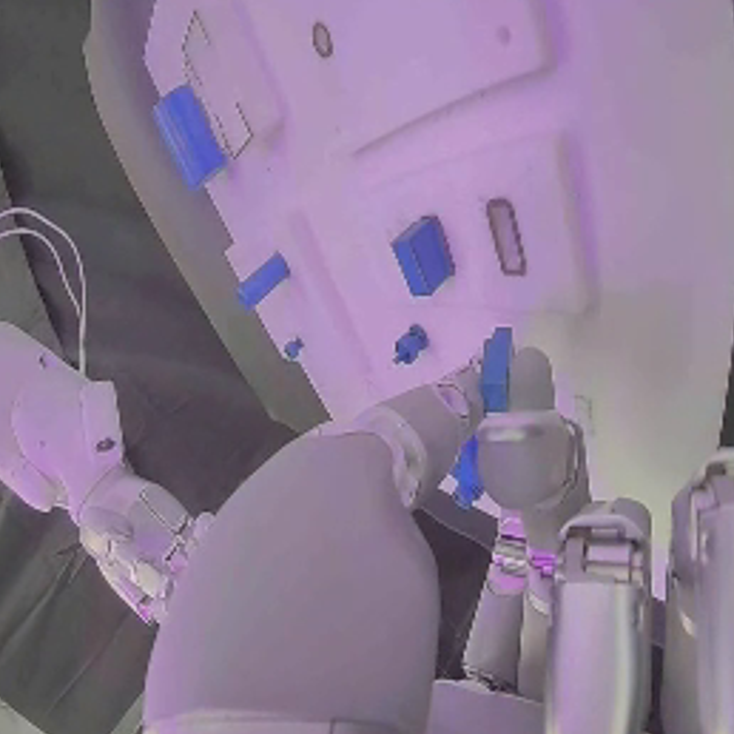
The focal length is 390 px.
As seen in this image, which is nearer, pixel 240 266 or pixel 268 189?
pixel 268 189

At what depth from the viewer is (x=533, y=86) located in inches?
3.94

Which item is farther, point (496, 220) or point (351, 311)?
point (351, 311)

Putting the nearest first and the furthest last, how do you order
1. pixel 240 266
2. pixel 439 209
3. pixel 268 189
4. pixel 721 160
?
pixel 721 160
pixel 439 209
pixel 268 189
pixel 240 266

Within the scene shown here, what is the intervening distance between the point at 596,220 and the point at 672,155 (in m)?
0.031

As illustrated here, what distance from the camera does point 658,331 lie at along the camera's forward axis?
0.342 ft

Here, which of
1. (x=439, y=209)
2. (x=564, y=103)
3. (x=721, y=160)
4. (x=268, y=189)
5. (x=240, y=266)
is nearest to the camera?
(x=721, y=160)

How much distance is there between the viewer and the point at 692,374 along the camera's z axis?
9.9cm

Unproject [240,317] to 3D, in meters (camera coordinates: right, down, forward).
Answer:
(-0.177, -0.059, 0.542)

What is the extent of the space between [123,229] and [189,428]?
0.509 metres

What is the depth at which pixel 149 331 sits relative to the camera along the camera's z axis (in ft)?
3.467

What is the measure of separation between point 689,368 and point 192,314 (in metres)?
1.209

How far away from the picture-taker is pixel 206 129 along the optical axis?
26.4 centimetres

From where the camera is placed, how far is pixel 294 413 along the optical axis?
62.6 centimetres

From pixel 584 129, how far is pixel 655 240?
0.033m

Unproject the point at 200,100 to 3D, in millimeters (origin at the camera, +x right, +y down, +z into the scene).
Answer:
(-124, -156, 258)

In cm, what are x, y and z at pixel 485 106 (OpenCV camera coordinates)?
(3.5, -7.0, 11.7)

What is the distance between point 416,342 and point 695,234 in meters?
0.149

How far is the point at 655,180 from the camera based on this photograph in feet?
0.277

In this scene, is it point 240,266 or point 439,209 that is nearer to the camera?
point 439,209

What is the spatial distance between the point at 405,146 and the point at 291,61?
0.070 m

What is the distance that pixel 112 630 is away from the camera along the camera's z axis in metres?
1.066

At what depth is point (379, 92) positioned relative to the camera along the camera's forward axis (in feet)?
0.454
